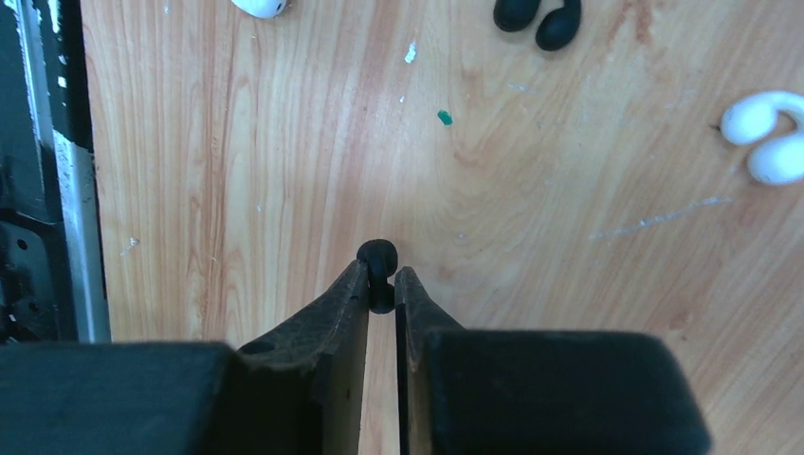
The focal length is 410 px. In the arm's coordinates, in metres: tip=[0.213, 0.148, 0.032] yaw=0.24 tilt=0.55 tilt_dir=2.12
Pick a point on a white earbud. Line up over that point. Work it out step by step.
White earbud: at (770, 147)
Spot straight below the gripper: (393, 249)
Error right in the image: about 0.116 m
Error up in the image: about 0.049 m
Image right, in the arm's axes = (cos(yaw), sin(yaw)) = (cos(0.24), sin(0.24)) = (0.971, 0.238)
Image up, in the arm's axes = (-sin(yaw), cos(yaw)) = (-0.238, 0.971)
Move = error right * image right + error up * image up = 0.116 * (0.971, 0.238) + 0.049 * (-0.238, 0.971) = (0.101, 0.075) m
Target = tip + move = (0.213, 0.148) + (0.101, 0.075) = (0.314, 0.223) m
Distance to move = sqrt(0.101^2 + 0.075^2) = 0.126 m
Lined up already (within 0.02 m)? 0.126 >= 0.02, so no
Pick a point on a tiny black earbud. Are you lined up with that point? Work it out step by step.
Tiny black earbud: at (378, 256)
Spot straight below the gripper: (393, 249)
Error right in the image: about -0.002 m
Error up in the image: about 0.006 m
Image right, in the arm's axes = (cos(yaw), sin(yaw)) = (cos(0.24), sin(0.24)) = (0.971, 0.238)
Image up, in the arm's axes = (-sin(yaw), cos(yaw)) = (-0.238, 0.971)
Move = error right * image right + error up * image up = -0.002 * (0.971, 0.238) + 0.006 * (-0.238, 0.971) = (-0.003, 0.005) m
Target = tip + move = (0.213, 0.148) + (-0.003, 0.005) = (0.210, 0.153) m
Distance to move = sqrt((-0.003)^2 + 0.005^2) = 0.006 m
Lined up (within 0.02 m)? 0.006 < 0.02, so yes
